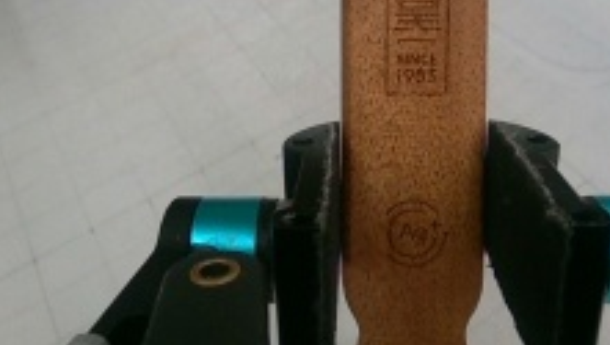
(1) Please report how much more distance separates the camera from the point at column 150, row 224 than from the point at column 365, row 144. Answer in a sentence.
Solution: From the camera, the point at column 150, row 224 is more distant than the point at column 365, row 144 by 0.152 m.
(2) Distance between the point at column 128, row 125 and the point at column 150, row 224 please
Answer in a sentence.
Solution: Going straight from the point at column 128, row 125 to the point at column 150, row 224 covers 0.059 m.
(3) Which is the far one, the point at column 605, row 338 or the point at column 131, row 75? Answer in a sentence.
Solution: In terms of distance to the camera, between the point at column 605, row 338 and the point at column 131, row 75 the larger belongs to the point at column 131, row 75.
